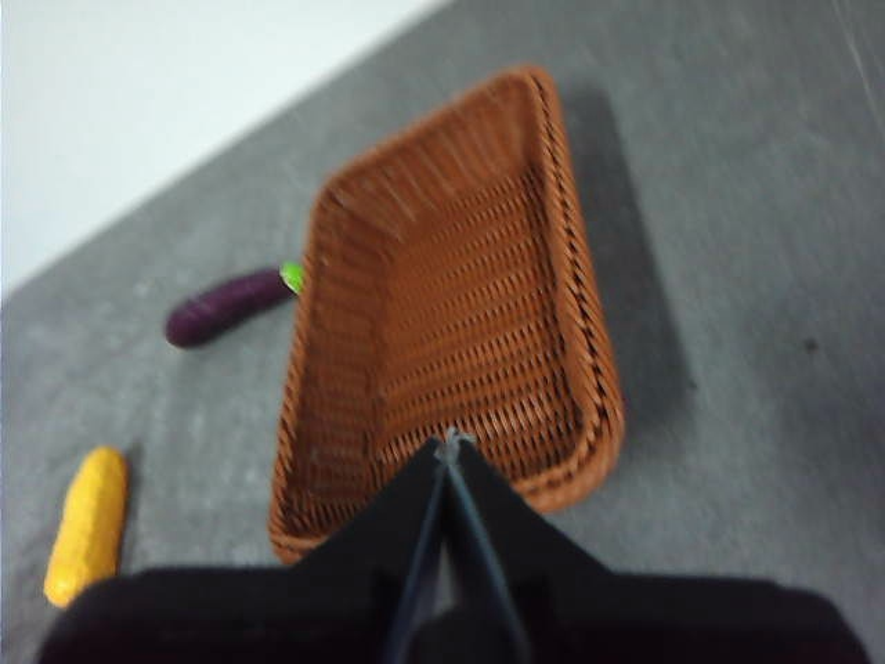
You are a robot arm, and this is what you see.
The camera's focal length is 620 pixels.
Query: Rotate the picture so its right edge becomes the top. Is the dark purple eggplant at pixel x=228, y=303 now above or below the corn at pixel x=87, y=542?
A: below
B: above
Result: B
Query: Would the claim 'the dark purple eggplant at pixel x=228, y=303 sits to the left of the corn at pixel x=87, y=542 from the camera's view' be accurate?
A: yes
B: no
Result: B
